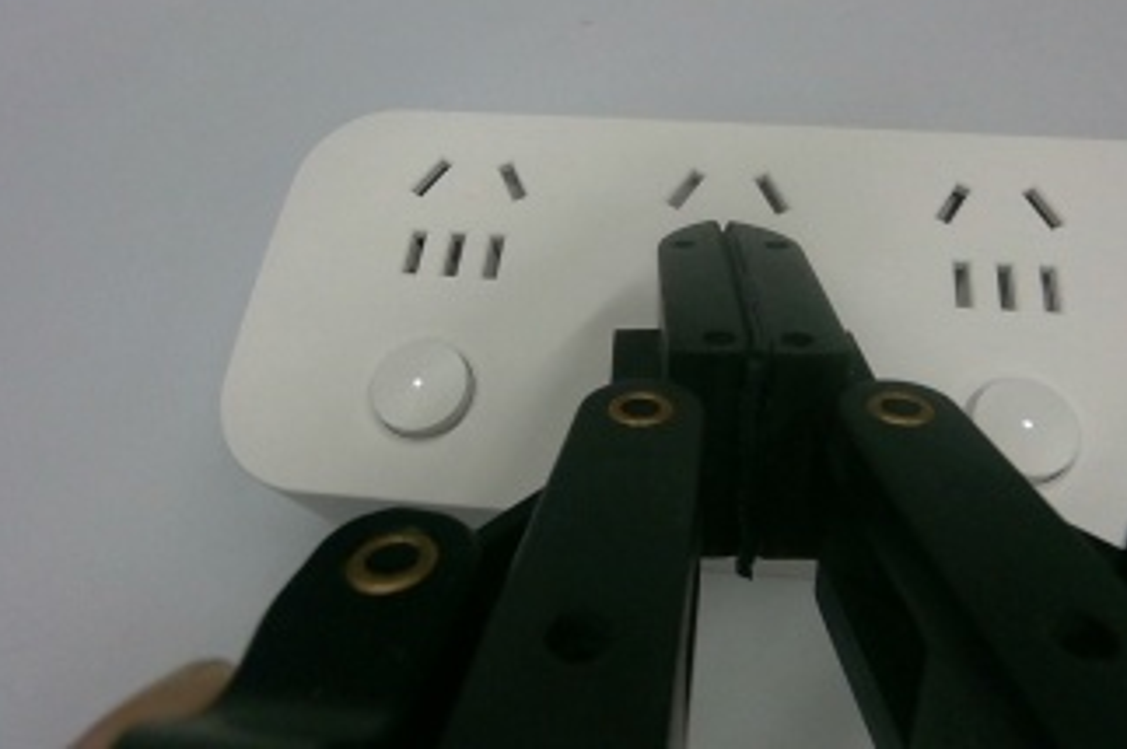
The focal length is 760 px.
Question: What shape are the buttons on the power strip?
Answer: They are round.

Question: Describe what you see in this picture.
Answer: A dark gripper with brass-coloured rings at its joints is held over a white power strip with slotted sockets and round buttons, lying on a plain pale grey surface.

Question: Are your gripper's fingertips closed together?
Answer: Yes, they are closed.

